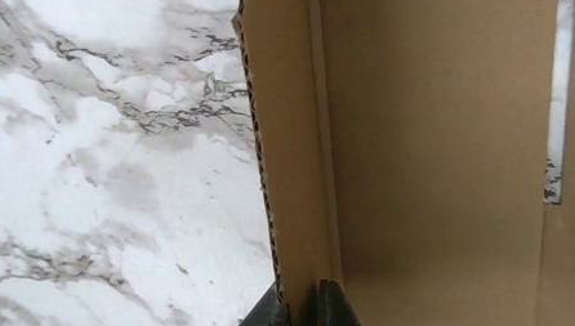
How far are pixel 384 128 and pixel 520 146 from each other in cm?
3.9

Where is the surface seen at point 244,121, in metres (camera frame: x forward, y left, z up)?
(0.192, 0.014, 0.013)

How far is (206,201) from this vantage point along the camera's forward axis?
0.698 feet

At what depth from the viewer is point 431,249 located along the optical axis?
16.7 cm

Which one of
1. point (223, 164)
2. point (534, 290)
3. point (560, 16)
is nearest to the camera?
point (560, 16)

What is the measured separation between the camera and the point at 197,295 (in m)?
0.232

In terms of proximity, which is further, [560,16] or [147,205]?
[147,205]

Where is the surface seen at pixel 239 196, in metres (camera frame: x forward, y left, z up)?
(0.204, 0.017, -0.012)

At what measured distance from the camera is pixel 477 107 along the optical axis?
150mm

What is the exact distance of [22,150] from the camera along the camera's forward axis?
0.260 m

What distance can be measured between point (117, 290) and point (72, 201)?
0.147 ft

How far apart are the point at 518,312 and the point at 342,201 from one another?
6.4cm

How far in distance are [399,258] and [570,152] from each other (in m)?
0.060

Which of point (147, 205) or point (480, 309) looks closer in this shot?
point (480, 309)

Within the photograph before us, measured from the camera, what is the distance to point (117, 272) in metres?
0.254

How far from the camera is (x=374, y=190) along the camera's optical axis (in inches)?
6.71

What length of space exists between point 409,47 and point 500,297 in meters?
0.079

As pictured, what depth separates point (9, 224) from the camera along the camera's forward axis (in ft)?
0.934

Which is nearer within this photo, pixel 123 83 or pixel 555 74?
pixel 555 74

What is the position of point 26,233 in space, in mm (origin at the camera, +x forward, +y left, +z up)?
(280, 127, -35)

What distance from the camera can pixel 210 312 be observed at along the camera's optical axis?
0.231 metres

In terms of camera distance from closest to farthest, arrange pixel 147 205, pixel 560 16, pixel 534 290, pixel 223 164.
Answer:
pixel 560 16
pixel 534 290
pixel 223 164
pixel 147 205

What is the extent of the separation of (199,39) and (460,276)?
114 mm
